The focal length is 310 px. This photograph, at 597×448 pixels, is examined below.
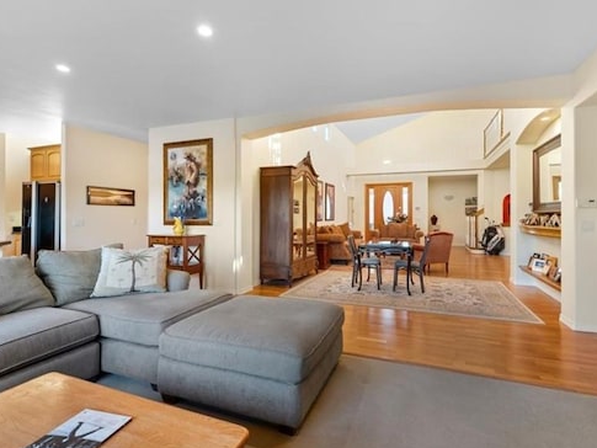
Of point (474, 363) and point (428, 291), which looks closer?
point (474, 363)

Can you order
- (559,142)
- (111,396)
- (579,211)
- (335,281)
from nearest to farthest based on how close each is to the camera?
(111,396), (579,211), (559,142), (335,281)

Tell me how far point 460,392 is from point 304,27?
2.87 m

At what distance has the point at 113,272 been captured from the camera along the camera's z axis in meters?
2.77

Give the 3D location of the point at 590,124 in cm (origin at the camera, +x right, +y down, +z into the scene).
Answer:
(287, -98, 297)

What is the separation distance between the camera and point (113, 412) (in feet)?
4.13

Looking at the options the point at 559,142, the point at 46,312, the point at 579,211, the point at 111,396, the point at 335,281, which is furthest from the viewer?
the point at 335,281

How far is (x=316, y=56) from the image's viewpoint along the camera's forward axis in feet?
9.22

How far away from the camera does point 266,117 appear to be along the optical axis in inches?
174

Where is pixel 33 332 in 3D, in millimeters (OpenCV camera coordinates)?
(-1601, 656, 1986)

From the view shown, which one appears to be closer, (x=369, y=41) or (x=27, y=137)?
(x=369, y=41)

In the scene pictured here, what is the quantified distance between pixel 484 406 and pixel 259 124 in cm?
398

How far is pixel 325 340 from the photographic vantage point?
2.05 m

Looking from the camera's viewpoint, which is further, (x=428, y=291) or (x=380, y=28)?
(x=428, y=291)

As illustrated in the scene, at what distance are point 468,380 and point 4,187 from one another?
7.83 metres

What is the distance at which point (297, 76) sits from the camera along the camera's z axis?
128 inches

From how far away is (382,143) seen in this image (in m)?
11.6

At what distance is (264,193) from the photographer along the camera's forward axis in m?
5.32

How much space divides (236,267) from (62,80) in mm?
3041

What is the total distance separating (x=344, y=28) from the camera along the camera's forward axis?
239cm

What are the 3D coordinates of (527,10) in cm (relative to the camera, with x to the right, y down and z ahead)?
(162, -151, 212)

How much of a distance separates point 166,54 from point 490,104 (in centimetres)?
337

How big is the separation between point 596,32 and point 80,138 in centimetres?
653
